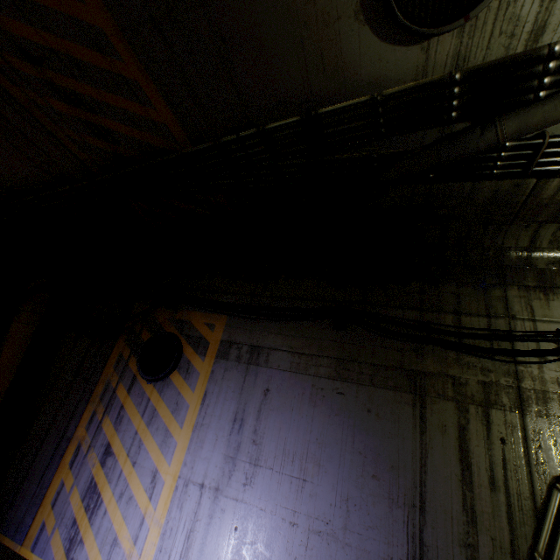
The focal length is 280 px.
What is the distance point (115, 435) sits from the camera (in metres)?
4.27

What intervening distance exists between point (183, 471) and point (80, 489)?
1.66 m

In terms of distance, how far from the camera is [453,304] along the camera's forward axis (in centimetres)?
378

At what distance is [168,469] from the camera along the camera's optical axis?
3.82 meters

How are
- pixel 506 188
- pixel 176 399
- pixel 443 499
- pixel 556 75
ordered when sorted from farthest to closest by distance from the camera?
pixel 176 399
pixel 506 188
pixel 443 499
pixel 556 75

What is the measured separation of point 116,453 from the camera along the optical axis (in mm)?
4133

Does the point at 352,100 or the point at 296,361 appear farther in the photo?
the point at 296,361

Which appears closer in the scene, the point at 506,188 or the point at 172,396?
the point at 506,188

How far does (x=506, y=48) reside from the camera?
2.14 meters

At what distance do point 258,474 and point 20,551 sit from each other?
3591 millimetres

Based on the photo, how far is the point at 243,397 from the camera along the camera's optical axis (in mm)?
3994

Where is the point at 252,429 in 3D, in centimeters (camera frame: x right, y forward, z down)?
(-37, 376, 200)

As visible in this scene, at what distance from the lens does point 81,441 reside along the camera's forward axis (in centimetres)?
439

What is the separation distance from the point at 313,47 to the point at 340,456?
4.22 metres

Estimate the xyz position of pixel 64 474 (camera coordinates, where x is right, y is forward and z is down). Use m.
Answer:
(-3.24, 4.21, 2.93)

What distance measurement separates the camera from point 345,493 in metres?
3.16

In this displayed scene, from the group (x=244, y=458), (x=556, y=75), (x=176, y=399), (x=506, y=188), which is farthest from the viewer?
(x=176, y=399)

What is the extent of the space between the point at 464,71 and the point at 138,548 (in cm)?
607

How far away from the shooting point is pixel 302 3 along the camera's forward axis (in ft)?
7.09

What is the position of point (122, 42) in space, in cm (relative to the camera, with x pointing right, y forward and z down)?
(-151, 269, -228)

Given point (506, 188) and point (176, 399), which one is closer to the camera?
point (506, 188)

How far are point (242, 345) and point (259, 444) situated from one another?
4.54 ft

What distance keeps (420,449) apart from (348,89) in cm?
385
